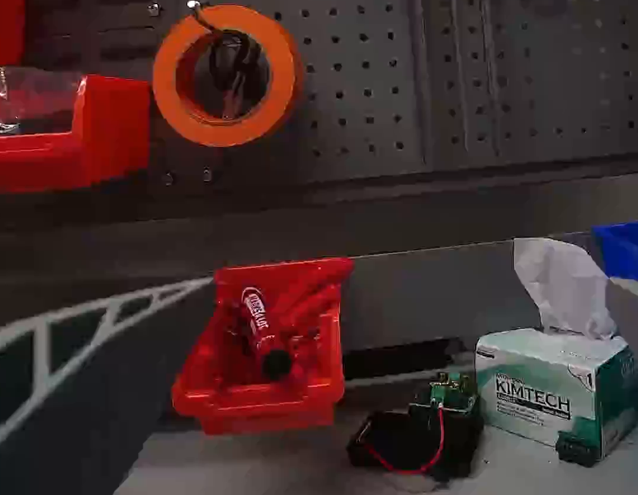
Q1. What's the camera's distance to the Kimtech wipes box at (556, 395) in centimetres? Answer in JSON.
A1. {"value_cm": 44.6}

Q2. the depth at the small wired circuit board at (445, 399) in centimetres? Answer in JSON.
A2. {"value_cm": 45.8}

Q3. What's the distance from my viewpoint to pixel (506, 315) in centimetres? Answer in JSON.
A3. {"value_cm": 50.9}

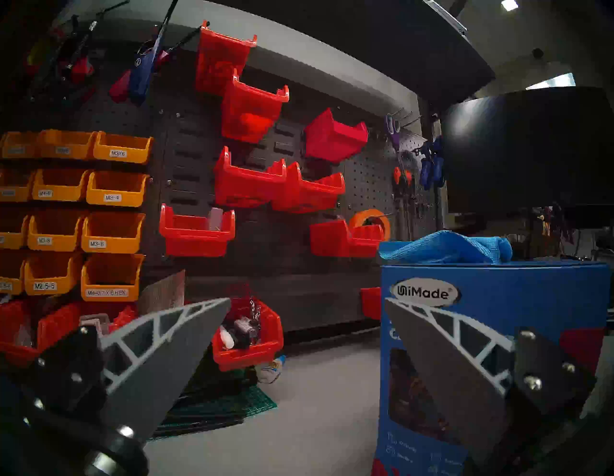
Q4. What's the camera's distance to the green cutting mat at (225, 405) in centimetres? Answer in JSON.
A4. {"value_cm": 34.1}

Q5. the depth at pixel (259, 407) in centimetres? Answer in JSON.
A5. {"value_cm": 34.7}

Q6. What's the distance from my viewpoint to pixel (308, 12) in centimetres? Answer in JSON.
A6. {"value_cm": 53.8}

